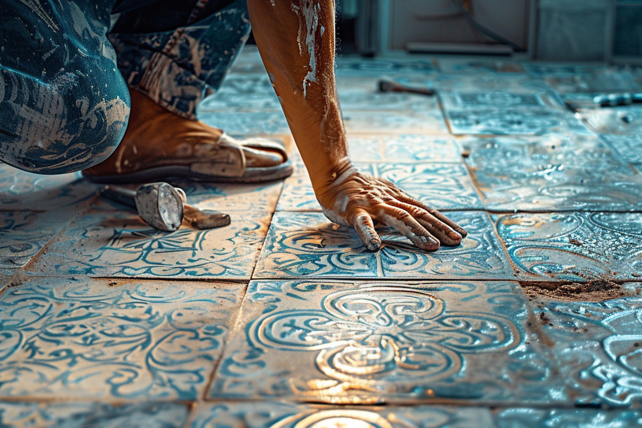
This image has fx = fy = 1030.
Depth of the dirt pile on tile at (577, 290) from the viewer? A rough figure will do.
around 103 centimeters

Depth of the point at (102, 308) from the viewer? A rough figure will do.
around 101 centimeters

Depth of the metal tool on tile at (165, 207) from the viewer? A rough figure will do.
around 119 centimeters

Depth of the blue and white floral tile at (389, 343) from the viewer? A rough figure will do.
around 94 centimeters

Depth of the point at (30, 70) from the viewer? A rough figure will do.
around 110 centimeters

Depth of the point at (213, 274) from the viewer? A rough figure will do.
around 108 centimeters

